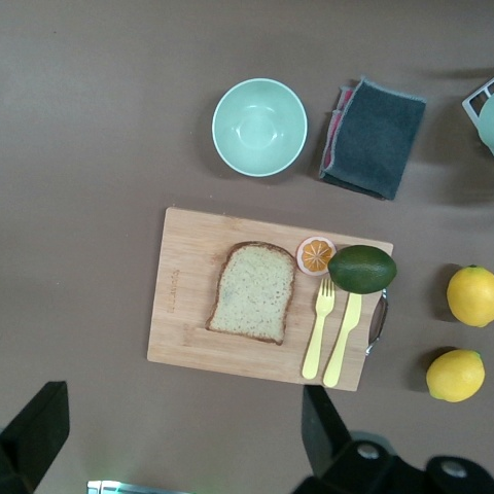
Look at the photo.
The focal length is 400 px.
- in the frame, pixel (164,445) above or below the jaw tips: below
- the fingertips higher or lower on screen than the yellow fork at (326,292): lower
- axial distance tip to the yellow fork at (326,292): 40 cm
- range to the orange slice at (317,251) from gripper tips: 43 cm
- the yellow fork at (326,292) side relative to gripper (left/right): right
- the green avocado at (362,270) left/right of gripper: right
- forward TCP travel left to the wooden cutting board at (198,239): 41 cm
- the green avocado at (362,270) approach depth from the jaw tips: 35 cm
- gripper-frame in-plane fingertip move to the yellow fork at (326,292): right 17 cm, down 5 cm
